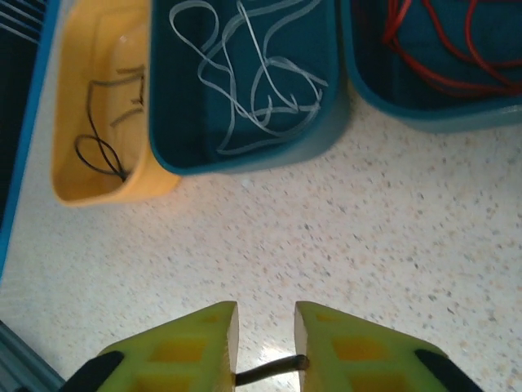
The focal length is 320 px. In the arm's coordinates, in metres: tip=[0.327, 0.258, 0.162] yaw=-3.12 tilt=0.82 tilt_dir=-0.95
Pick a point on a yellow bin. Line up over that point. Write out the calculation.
Yellow bin: pixel (106, 45)
Spot straight below the gripper: (380, 284)
Offset right in the image ≈ -0.307 m
Offset up in the image ≈ 0.289 m
Image right, in the arm's axes = (cos(yaw), sin(yaw)) = (cos(-3.12), sin(-3.12)) = (-1.000, -0.022)
Image up, in the arm's axes = (-sin(yaw), cos(yaw)) = (0.022, -1.000)
Move = offset right × image right + offset up × image up = -0.307 × (-1.000, -0.022) + 0.289 × (0.022, -1.000) = (0.313, -0.282) m
Target = tip + move = (0.327, 0.258) + (0.313, -0.282) = (0.640, -0.024) m
Distance to move = √(0.313² + (-0.282)²) = 0.421 m
Lined up before the move (within 0.02 m)? 0.421 ≥ 0.02, so no
